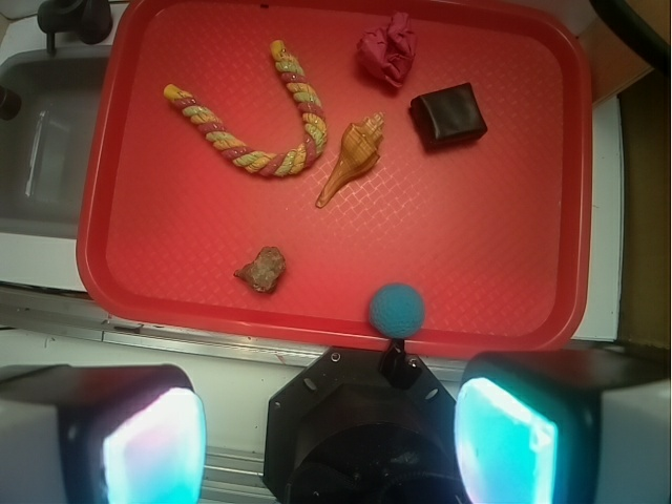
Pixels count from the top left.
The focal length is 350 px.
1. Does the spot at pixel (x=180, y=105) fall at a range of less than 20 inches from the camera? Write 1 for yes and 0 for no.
1
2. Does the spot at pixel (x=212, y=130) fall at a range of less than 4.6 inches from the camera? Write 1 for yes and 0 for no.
0
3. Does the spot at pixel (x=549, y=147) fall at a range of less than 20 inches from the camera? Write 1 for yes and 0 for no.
1
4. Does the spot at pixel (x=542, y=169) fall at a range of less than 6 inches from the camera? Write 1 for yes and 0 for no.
0
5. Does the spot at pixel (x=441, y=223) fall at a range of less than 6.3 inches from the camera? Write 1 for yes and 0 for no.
0
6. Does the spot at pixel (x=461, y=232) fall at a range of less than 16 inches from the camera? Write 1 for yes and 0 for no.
1
